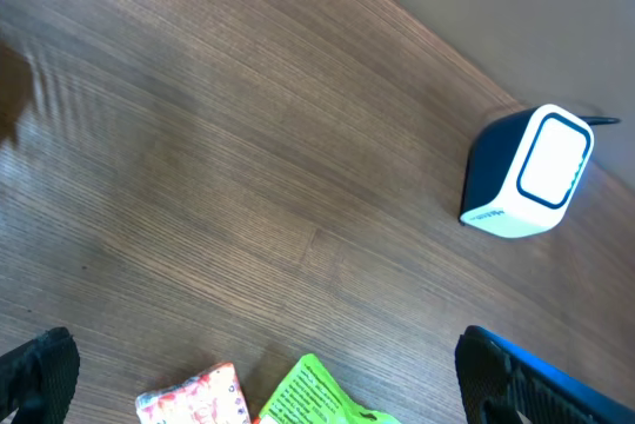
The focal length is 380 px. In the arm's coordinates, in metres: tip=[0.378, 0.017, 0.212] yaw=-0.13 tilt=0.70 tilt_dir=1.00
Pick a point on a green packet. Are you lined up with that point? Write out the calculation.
Green packet: at (308, 399)
Spot straight below the gripper: (170, 298)
Offset right in the image ≈ 0.111 m
Offset up in the image ≈ -0.080 m
Image right, in the arm's axes = (cos(yaw), sin(yaw)) = (cos(-0.13), sin(-0.13)) = (0.992, -0.130)
Image up, in the arm's axes = (-sin(yaw), cos(yaw)) = (0.130, 0.992)
Move = offset right * image right + offset up * image up = 0.111 * (0.992, -0.130) + (-0.080) * (0.130, 0.992) = (0.100, -0.094) m
New position = tip + move = (0.378, 0.017) + (0.100, -0.094) = (0.478, -0.077) m
Length of the move = sqrt(0.100^2 + (-0.094)^2) = 0.137 m
Lined up (within 0.02 m)? 0.137 >= 0.02, so no
